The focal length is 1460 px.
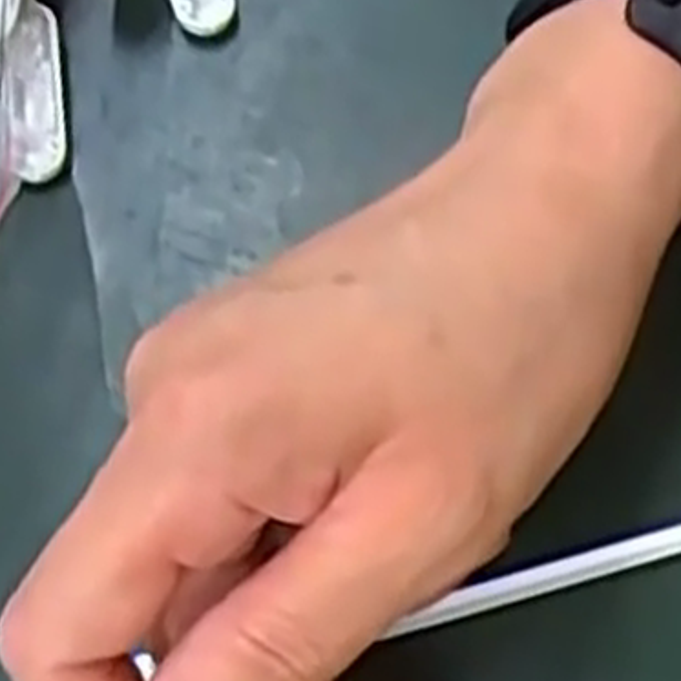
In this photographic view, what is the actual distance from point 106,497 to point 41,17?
15.7cm

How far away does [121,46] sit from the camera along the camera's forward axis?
1.163 feet

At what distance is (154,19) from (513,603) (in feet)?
0.541

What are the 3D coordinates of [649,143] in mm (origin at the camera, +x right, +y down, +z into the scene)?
(54, -34, 251)

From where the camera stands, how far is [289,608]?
9.12 inches

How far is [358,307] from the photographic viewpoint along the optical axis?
0.771 feet

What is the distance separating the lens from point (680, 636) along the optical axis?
0.939ft

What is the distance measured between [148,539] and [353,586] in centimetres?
3.2

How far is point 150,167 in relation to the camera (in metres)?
0.344

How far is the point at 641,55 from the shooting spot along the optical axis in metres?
0.255

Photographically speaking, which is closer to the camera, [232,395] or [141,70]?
[232,395]

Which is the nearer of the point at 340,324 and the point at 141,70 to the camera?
the point at 340,324

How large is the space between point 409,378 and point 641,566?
0.286 ft

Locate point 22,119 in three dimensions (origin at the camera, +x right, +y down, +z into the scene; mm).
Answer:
(-73, -51, 344)

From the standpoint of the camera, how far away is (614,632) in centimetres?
28.7

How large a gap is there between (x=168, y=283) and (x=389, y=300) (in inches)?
4.23

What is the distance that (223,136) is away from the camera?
0.345m

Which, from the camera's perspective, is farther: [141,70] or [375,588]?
[141,70]

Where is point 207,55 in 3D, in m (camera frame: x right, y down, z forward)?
(-0.032, -0.069, 0.353)

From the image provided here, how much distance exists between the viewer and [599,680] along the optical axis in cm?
28.5

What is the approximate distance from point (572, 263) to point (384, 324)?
3.3 cm
